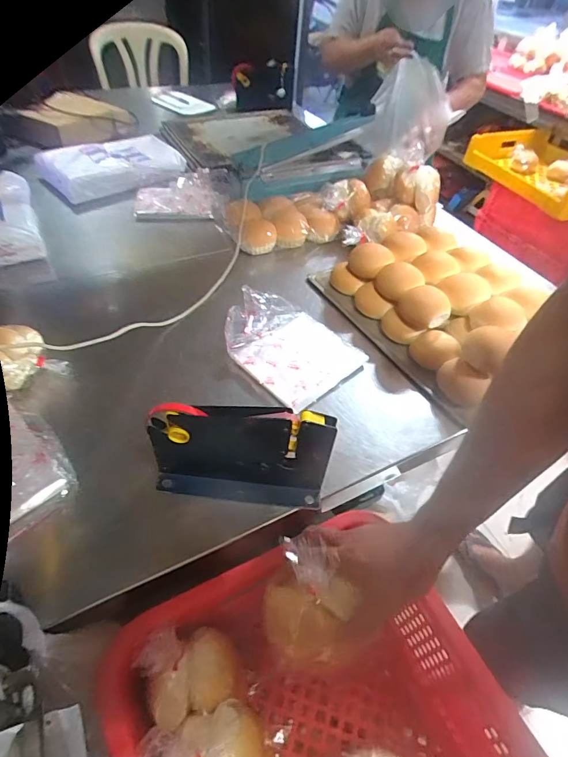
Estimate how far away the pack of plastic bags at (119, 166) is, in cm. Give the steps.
Edge pixels: (41, 179), (180, 154)
True size ≈ 39.6 cm
Apparent size = √((180 − 41)² + (179 − 154)²) = 141 px
Focal length ≈ 420 px
Depth = focal length × true size / apparent size = 420 × 39.6 / 141 = 118.0 cm
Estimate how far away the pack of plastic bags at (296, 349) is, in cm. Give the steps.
Edge pixels: (242, 287), (360, 371)
True size ≈ 25.2 cm
Apparent size = √((360 − 242)² + (371 − 287)²) = 145 px
Depth = focal length × true size / apparent size = 420 × 25.2 / 145 = 73.0 cm
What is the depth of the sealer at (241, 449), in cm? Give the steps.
Edge pixels: (147, 430), (333, 449)
True size ≈ 22.8 cm
Apparent size = √((333 − 147)² + (449 − 430)²) = 187 px
Depth = focal length × true size / apparent size = 420 × 22.8 / 187 = 51.2 cm
